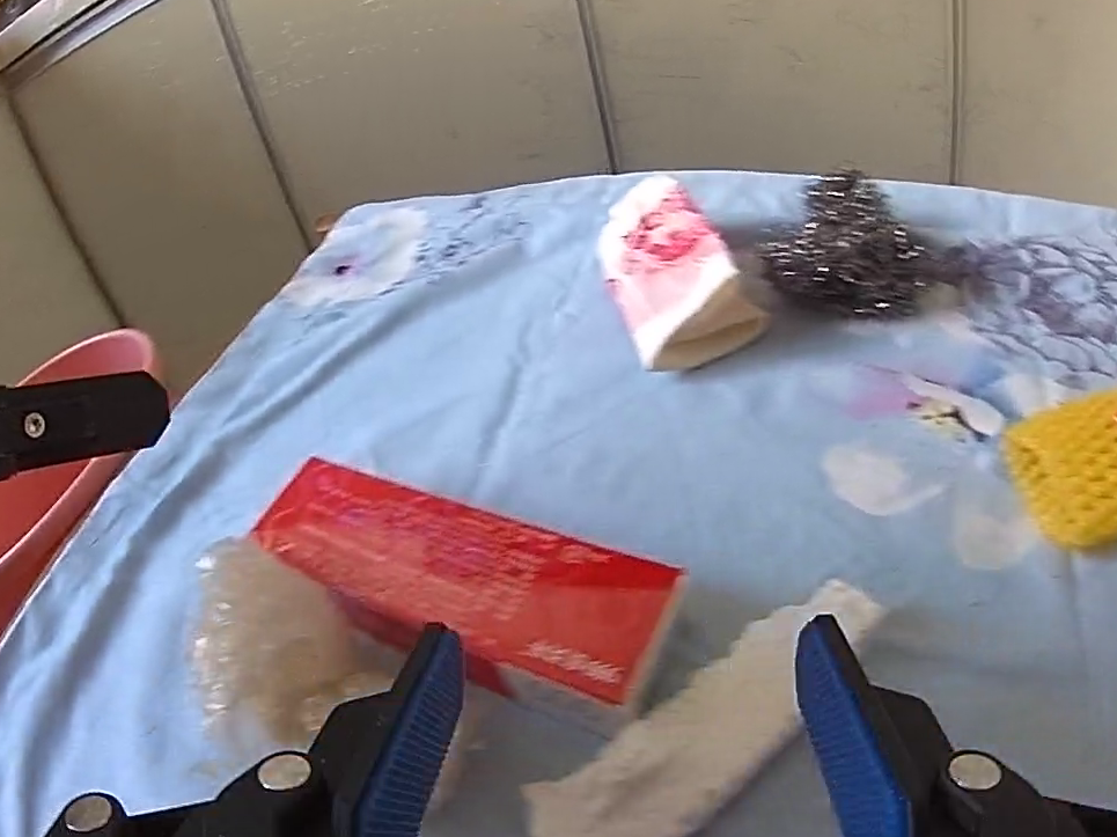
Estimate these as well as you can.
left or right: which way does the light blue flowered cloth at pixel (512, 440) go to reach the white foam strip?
right
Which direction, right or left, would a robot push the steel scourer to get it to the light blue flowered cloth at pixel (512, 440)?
left
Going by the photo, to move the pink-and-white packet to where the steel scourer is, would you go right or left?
right
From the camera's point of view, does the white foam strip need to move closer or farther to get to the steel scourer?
farther
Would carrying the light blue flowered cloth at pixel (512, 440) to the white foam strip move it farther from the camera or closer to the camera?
closer
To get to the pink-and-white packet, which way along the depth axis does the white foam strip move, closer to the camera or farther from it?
farther
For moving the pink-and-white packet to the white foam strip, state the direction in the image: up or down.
down
